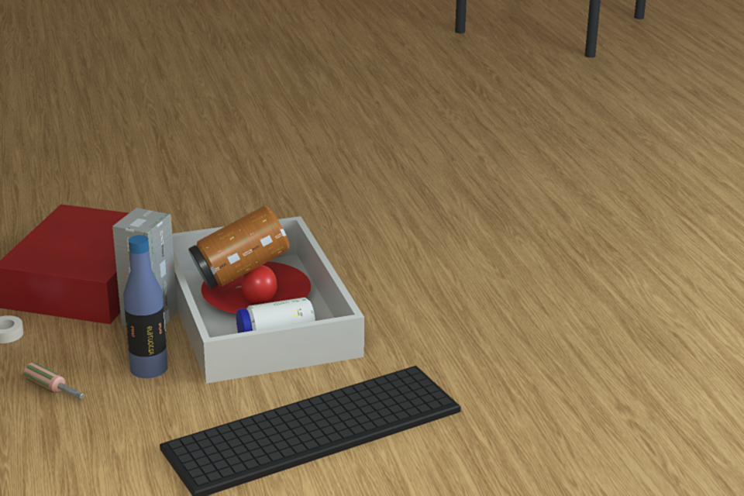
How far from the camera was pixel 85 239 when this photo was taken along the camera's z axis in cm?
230.2

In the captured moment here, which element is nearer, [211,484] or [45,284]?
[211,484]

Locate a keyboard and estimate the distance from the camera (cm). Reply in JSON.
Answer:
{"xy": [306, 431], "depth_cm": 191.7}

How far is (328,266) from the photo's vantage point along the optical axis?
223.8 cm

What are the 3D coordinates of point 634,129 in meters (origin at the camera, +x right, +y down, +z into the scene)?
(0.599, -0.270, 2.987)

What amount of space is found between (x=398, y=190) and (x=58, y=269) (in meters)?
0.77

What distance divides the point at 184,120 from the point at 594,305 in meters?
1.17

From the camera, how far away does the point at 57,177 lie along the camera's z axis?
272.5 cm

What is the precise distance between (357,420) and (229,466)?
0.693ft

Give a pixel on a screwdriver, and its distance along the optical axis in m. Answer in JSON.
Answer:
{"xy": [49, 380], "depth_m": 2.012}

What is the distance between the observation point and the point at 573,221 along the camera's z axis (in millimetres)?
2569

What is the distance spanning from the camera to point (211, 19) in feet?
12.05

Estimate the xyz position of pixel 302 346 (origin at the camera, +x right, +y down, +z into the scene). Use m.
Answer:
(-0.110, 0.156, 2.076)

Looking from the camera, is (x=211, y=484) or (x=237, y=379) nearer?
(x=211, y=484)

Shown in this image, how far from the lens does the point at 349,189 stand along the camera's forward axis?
8.822 feet

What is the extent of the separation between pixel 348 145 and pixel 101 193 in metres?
0.56

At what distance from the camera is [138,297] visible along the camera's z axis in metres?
2.00

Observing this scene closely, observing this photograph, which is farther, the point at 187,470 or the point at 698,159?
the point at 698,159

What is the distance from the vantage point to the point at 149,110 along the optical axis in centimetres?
306.4
